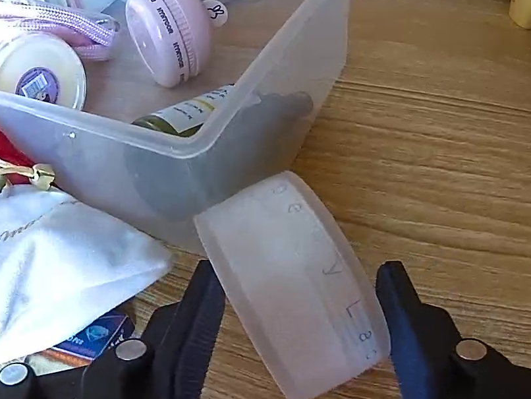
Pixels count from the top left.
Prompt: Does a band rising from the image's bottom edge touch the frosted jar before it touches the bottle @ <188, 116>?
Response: yes

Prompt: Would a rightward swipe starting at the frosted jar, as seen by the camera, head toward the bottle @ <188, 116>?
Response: no

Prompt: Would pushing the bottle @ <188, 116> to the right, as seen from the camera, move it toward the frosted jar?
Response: yes

